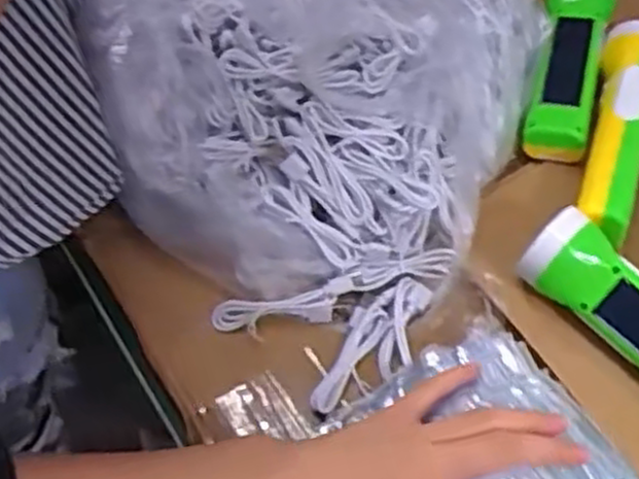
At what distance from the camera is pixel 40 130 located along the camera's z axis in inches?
17.20

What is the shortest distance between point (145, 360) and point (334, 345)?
12.0 centimetres

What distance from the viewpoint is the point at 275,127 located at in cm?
51.6

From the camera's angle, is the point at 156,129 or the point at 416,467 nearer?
the point at 416,467

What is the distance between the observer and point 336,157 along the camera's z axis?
1.671ft

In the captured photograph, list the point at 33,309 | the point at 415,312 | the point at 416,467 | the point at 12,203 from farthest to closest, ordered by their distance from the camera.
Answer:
1. the point at 33,309
2. the point at 415,312
3. the point at 12,203
4. the point at 416,467

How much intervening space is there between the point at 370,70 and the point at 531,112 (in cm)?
11.3

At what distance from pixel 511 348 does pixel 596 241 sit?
80mm

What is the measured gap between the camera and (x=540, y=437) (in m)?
0.405

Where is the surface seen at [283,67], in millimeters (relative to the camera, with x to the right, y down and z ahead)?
(-23, -111, 512)

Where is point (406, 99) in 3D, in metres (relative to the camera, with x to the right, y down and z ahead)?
(0.057, -0.091, 0.515)

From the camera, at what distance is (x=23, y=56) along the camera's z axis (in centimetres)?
40.2

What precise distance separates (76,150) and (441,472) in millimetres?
267

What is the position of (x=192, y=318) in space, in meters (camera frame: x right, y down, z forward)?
(-0.080, 0.050, 0.514)

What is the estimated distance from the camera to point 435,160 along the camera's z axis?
52.9cm

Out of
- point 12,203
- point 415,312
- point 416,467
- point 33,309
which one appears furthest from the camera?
point 33,309

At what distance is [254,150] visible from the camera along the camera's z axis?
51.0 cm

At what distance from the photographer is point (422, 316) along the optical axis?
490 millimetres

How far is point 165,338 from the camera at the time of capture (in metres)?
0.511

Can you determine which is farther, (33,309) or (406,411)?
(33,309)

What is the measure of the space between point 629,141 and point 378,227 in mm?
170

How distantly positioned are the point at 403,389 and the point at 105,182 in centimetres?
21.5

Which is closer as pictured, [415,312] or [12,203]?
[12,203]
